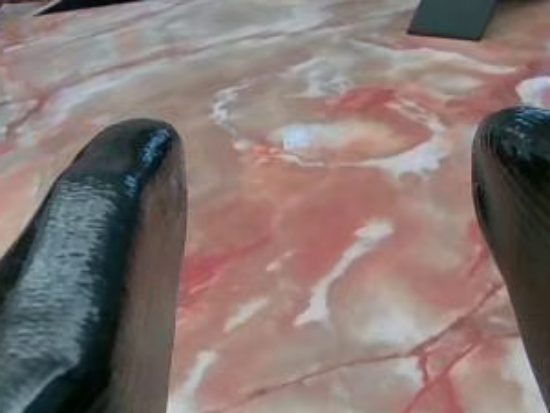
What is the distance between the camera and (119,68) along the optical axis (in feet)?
2.162

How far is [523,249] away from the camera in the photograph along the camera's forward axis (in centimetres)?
8.5

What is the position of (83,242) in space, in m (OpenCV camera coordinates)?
(-0.017, 0.003, 0.064)

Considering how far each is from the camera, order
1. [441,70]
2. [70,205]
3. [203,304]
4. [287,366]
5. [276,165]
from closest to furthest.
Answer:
[70,205] < [287,366] < [203,304] < [276,165] < [441,70]

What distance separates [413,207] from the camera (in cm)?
34.6

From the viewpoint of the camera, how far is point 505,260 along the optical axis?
9.3 cm

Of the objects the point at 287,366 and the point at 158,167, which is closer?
the point at 158,167

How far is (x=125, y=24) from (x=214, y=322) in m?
0.579

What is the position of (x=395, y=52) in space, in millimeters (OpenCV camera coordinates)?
(86, -111, 538)

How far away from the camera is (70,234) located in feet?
0.214

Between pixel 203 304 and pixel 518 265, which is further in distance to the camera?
pixel 203 304

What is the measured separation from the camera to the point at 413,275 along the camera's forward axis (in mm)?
301

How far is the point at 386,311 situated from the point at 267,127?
0.686 ft

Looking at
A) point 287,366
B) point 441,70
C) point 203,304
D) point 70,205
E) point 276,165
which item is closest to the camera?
point 70,205

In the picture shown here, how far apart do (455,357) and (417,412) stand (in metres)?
0.028

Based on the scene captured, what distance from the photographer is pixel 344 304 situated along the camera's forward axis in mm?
294

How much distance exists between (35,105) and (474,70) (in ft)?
1.165

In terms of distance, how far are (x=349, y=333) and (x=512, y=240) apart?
0.194 metres

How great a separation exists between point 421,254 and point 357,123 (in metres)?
0.149

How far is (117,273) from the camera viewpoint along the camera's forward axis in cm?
6.2

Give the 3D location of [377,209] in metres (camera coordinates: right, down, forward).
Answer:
(0.047, 0.001, 0.351)

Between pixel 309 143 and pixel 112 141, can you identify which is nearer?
pixel 112 141

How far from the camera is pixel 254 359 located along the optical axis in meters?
0.276
